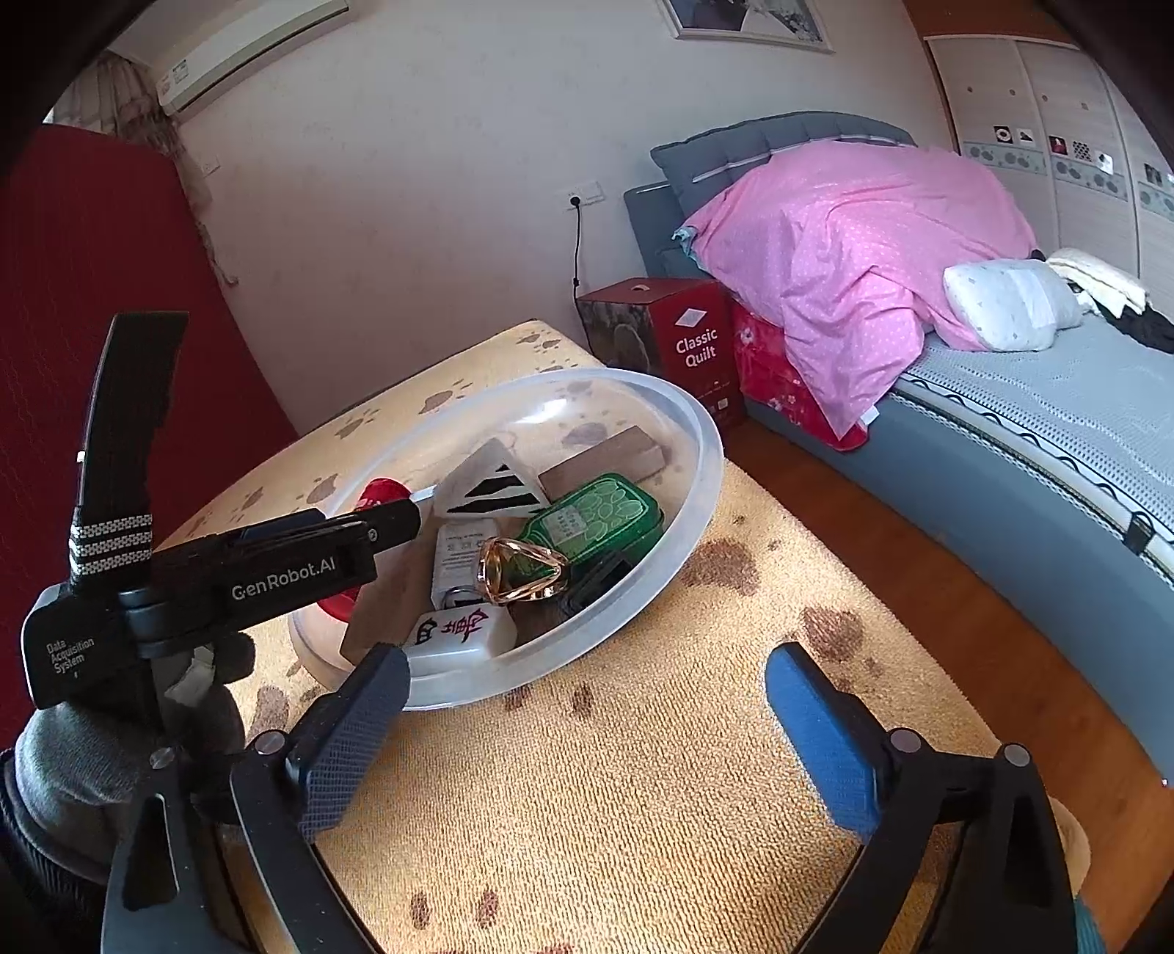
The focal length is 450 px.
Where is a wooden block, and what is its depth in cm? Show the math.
Pixel: (629, 455)
Endpoints: (550, 498), (656, 443)
Apparent size = sqrt((656 - 550)**2 + (498 - 443)**2) = 119 px
Physical size ~ 6.0 cm
Distance from the camera = focal length * physical size / apparent size = 450 * 6.0 / 119 = 22.7 cm
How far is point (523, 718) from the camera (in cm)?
14.7
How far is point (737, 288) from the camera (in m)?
1.196
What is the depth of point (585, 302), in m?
1.470
